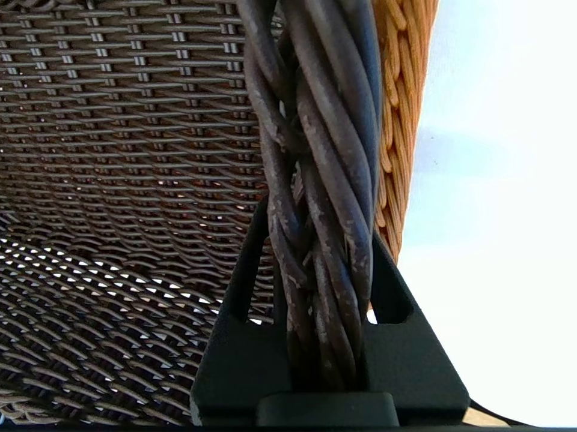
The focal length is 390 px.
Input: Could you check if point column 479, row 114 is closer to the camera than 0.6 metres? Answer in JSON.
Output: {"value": true}
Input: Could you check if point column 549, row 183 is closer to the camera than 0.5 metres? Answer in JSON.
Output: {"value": true}
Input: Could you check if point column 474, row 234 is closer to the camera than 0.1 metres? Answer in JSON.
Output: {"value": false}
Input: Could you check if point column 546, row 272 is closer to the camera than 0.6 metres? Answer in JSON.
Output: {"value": true}
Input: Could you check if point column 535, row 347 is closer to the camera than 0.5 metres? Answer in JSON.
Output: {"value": true}
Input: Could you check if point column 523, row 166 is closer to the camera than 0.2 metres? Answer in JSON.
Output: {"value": false}
